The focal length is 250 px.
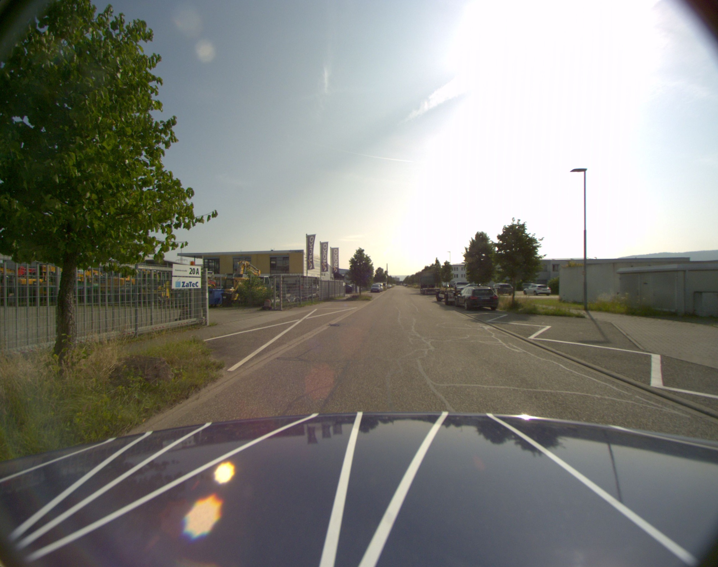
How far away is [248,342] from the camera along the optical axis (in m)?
7.41

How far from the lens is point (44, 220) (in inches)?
110

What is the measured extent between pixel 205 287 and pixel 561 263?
2778 inches

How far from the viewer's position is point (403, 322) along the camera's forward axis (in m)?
11.6

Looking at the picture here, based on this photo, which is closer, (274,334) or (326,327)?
(274,334)

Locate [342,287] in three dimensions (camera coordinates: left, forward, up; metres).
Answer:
(2.34, 33.33, -0.15)

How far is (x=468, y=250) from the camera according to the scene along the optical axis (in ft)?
75.7

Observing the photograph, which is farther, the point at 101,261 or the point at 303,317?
the point at 303,317

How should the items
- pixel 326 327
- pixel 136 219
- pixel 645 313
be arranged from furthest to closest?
pixel 645 313
pixel 326 327
pixel 136 219

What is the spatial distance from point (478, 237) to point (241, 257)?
135ft

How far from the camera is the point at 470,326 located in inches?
430

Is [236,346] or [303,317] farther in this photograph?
[303,317]

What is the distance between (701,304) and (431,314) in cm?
1107

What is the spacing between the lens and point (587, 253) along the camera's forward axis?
1425 centimetres

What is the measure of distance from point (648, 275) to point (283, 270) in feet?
154

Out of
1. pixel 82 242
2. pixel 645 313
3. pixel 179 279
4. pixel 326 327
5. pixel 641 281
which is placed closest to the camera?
pixel 82 242

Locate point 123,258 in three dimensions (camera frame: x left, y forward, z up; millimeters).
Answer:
(3354, 3566, 388)

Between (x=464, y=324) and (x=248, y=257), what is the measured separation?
44448 millimetres

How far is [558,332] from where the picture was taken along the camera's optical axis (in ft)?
29.5

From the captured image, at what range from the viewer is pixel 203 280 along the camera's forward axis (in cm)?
917

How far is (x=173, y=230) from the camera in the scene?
3.61 m

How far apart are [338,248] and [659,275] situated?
2458cm

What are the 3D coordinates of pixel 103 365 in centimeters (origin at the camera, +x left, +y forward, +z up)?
(371, 363, -114)
